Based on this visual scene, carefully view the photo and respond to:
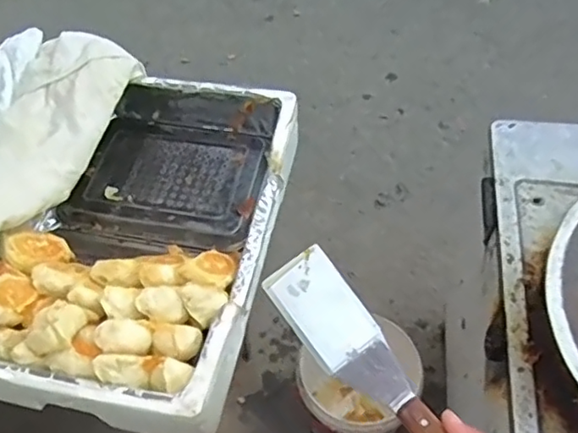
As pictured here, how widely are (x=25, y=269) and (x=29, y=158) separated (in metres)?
0.180

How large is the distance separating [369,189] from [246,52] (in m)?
0.799

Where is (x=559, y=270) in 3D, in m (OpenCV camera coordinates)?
(0.376, 0.075, 0.851)

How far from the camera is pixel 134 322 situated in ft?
2.535

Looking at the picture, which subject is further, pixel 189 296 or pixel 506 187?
pixel 506 187

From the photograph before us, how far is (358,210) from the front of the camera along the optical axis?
6.340 ft

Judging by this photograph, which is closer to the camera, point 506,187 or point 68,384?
point 68,384

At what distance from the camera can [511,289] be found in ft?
3.019

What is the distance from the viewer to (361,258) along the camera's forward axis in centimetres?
176.2

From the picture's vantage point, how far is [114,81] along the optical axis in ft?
3.419

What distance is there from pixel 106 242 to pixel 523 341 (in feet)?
2.187

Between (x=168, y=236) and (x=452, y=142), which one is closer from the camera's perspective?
(x=168, y=236)

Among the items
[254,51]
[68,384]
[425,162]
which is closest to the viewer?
[68,384]

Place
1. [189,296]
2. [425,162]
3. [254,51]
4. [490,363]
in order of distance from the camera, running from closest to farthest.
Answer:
[189,296] → [490,363] → [425,162] → [254,51]

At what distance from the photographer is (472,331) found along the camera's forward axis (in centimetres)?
122.2

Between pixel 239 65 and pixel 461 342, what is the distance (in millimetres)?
1495

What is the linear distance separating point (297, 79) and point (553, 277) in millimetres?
1549

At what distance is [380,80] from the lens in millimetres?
2329

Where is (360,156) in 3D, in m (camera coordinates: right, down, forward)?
(0.238, -0.201, 2.033)

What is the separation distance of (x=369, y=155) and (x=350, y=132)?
126mm

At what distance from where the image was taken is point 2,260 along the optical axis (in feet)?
2.880

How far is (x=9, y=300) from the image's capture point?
31.02 inches

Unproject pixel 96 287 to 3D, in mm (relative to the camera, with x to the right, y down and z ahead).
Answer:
(-276, 101, 841)
